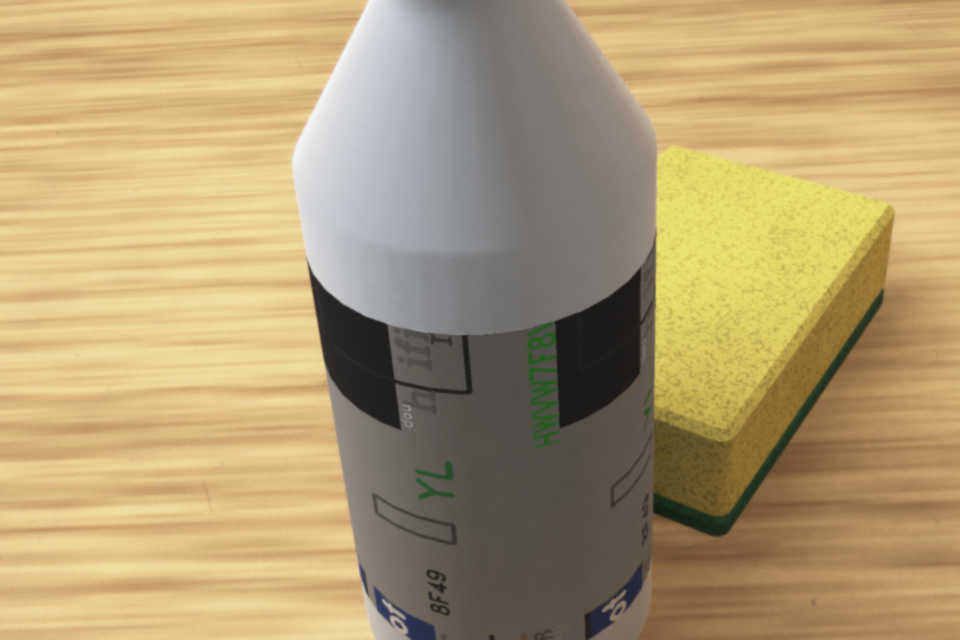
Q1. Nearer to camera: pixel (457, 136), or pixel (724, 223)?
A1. pixel (457, 136)

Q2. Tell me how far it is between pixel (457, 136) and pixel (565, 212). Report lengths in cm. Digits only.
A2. 2.2

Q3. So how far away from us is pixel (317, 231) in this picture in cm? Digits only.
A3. 25.7

